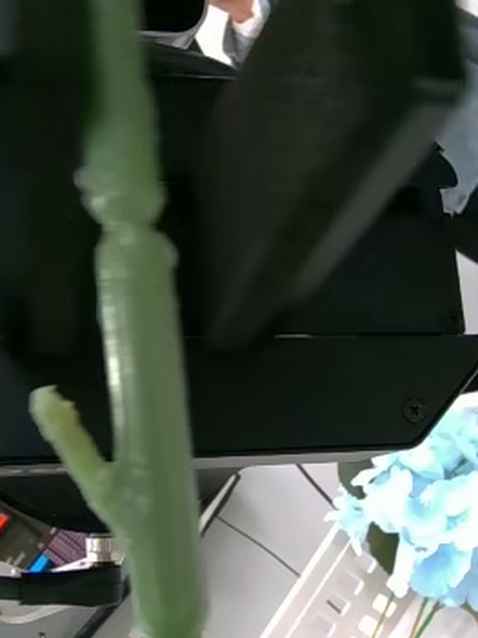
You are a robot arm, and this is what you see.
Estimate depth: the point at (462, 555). 456 mm
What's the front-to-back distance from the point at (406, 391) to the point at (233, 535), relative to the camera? 2091 mm
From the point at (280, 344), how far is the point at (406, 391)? 22 mm
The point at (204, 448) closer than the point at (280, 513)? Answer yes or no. yes
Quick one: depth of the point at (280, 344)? 115 mm
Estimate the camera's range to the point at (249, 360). 113 mm
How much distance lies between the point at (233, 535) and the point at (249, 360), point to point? 2203 mm
